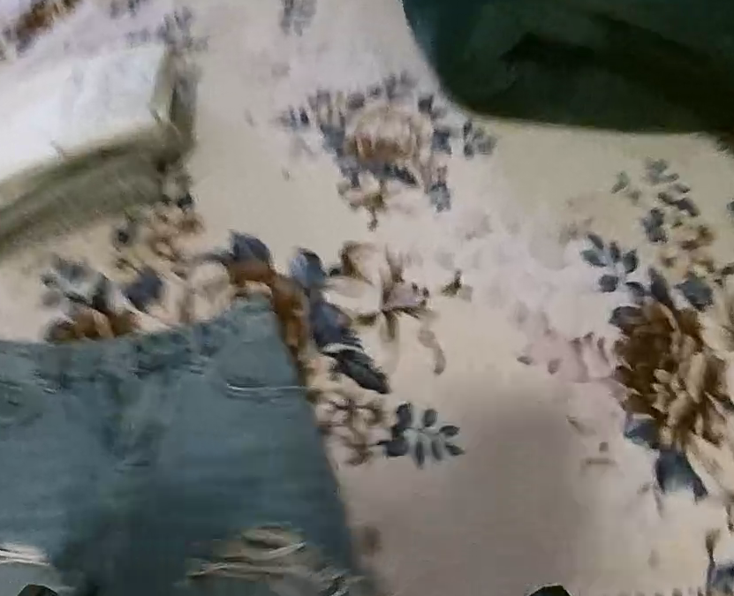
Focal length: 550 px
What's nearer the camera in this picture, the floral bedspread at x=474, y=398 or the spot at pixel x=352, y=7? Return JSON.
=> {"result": "floral bedspread at x=474, y=398"}
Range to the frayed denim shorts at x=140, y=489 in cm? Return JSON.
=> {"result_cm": 40.6}
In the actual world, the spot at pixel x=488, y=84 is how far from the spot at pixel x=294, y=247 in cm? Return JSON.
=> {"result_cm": 26.0}
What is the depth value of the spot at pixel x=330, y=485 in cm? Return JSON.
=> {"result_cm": 40.6}
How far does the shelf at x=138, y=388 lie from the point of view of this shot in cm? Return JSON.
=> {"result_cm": null}
